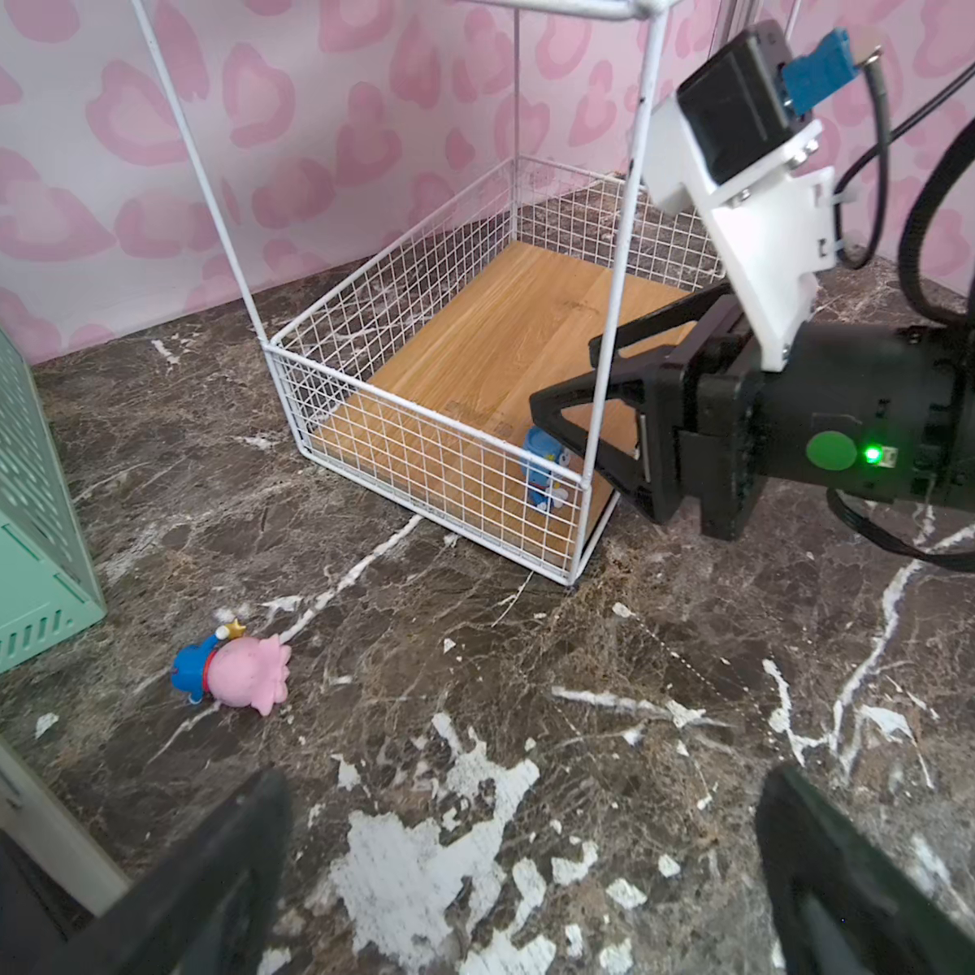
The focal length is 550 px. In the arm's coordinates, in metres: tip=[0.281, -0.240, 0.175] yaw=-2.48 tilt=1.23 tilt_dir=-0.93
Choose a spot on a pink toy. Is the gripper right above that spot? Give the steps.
Pink toy: at (245, 670)
Where the gripper would land: (494, 928)
Offset right in the image: about -0.117 m
Offset up in the image: about 0.085 m
Image right, in the arm's axes = (cos(yaw), sin(yaw)) = (cos(-2.48), sin(-2.48)) = (-0.789, -0.614)
Image up, in the arm's axes = (-sin(yaw), cos(yaw)) = (0.614, -0.789)
Move = offset right * image right + offset up * image up = -0.117 * (-0.789, -0.614) + 0.085 * (0.614, -0.789) = (0.145, 0.005) m
Goal = tip + move = (0.281, -0.240) + (0.145, 0.005) = (0.426, -0.235) m
Length of the move = sqrt(0.145^2 + 0.005^2) = 0.145 m
Lined up (within 0.02 m)? 0.145 >= 0.02, so no
